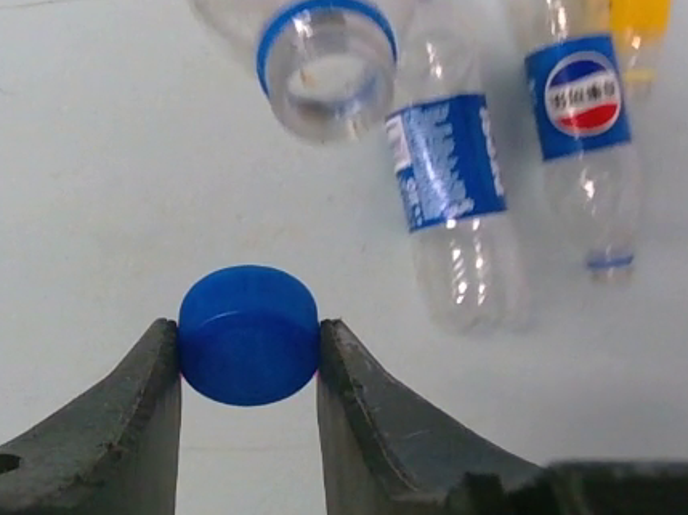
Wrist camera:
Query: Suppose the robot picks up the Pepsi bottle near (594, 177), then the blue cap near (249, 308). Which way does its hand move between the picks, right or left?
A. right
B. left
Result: B. left
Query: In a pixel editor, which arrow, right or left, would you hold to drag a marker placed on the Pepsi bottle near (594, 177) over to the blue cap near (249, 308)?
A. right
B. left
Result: B. left
